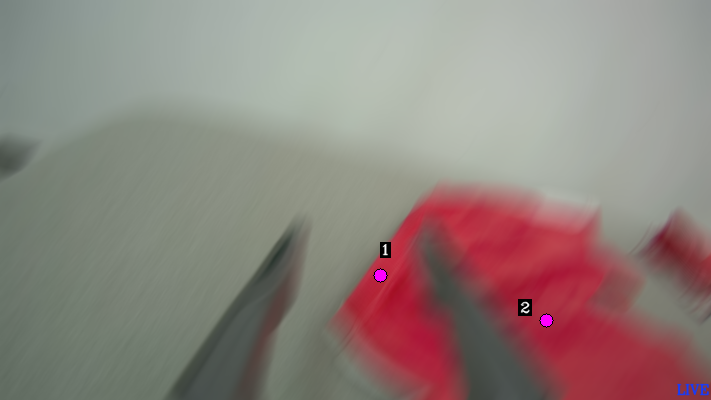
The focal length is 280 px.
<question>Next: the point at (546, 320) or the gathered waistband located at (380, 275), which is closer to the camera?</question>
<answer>The gathered waistband located at (380, 275).</answer>
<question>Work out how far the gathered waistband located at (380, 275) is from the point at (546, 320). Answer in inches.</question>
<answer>Approximately 5.7 inches.</answer>
